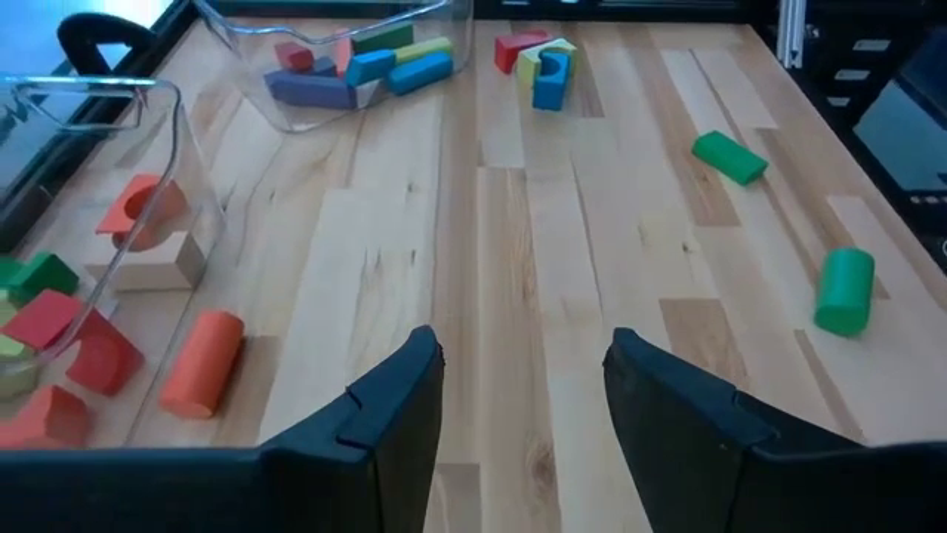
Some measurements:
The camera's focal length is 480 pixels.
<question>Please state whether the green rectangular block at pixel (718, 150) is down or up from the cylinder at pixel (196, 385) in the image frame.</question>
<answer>up</answer>
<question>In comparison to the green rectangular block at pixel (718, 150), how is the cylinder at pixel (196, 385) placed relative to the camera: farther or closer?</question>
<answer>closer</answer>
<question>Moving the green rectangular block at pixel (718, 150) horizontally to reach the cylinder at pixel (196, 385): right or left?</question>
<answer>left</answer>
